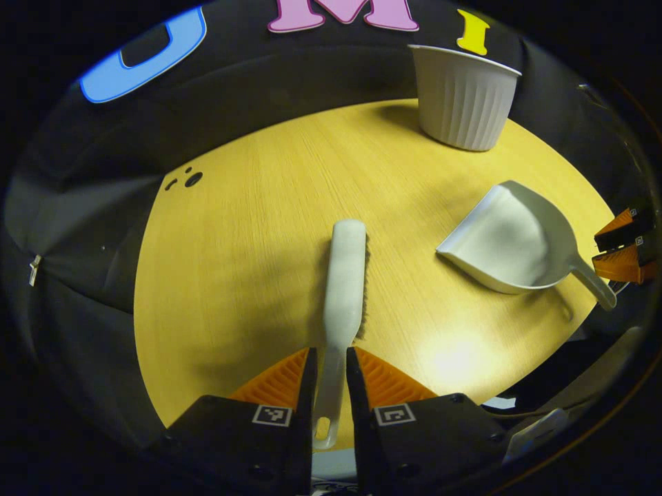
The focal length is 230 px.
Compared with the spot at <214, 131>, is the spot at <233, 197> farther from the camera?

No.

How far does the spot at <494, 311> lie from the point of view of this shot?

Around 18.7 centimetres.

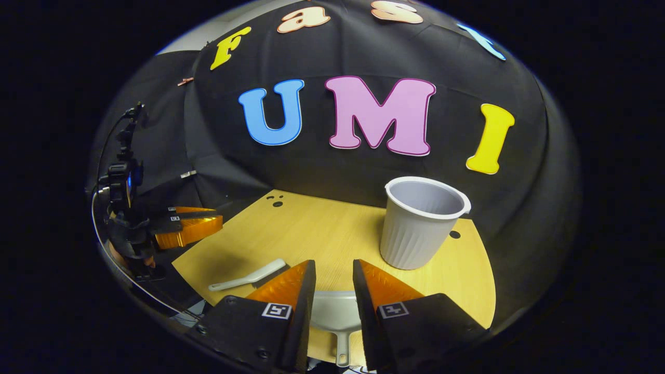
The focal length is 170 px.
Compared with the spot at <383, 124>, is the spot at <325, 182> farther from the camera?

Yes.

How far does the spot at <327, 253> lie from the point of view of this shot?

Around 53.1 centimetres.

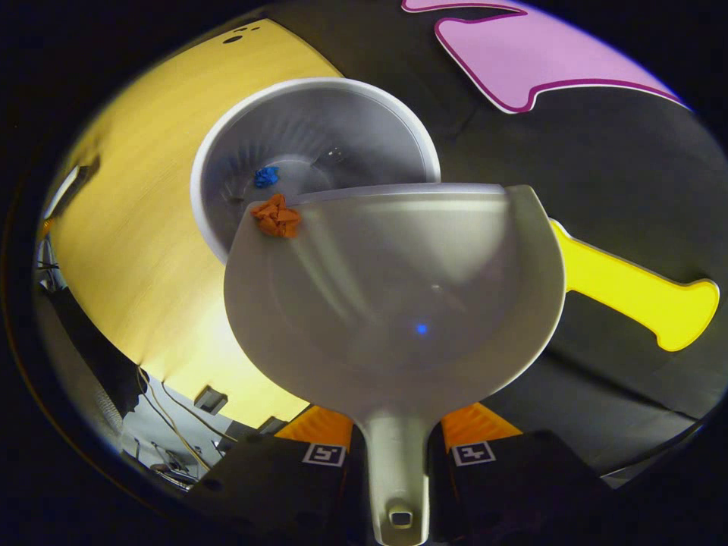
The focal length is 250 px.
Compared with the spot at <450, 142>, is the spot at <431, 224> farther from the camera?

No.

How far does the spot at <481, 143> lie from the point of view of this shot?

Around 24.2 centimetres.

